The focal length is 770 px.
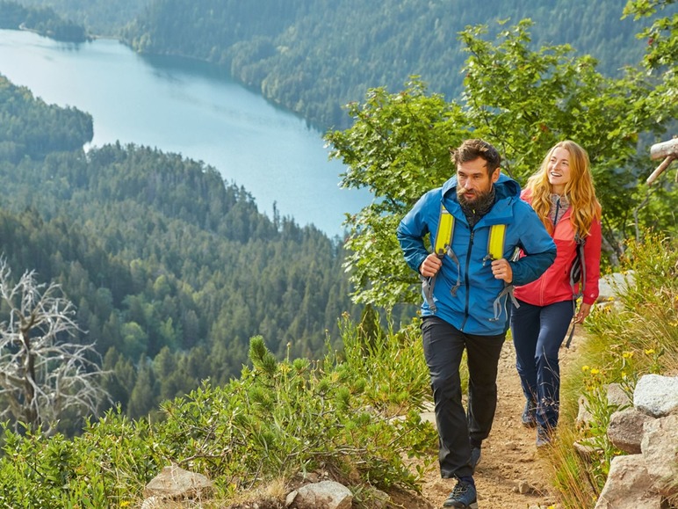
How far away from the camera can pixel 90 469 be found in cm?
381

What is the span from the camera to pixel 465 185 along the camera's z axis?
11.6 ft

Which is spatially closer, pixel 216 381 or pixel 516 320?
pixel 516 320

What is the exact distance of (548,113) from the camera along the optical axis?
35.2 feet

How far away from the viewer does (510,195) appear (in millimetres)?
3686

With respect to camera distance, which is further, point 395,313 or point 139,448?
point 395,313

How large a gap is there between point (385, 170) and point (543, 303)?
21.0ft

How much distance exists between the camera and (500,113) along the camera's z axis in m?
11.1

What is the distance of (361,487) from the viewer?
3400mm

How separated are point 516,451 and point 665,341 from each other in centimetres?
116

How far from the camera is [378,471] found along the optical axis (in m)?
3.76

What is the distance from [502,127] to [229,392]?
312 inches

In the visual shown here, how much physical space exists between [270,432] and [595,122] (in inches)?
341

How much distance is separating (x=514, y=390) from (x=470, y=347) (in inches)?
110

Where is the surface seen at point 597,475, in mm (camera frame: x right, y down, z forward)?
(1154, 983, 3441)

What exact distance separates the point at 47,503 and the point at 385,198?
24.7 feet

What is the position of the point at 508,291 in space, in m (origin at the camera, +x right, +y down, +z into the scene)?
(0.80, 0.17, 3.63)

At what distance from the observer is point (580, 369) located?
15.6 feet

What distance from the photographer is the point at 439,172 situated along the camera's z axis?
10.2m

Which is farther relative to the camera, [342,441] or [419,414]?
[419,414]

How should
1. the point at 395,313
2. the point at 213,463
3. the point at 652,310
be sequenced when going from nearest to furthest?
the point at 213,463, the point at 652,310, the point at 395,313

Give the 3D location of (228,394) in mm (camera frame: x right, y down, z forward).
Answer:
(-593, 751, 4148)

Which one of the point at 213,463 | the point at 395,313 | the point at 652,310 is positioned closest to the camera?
the point at 213,463
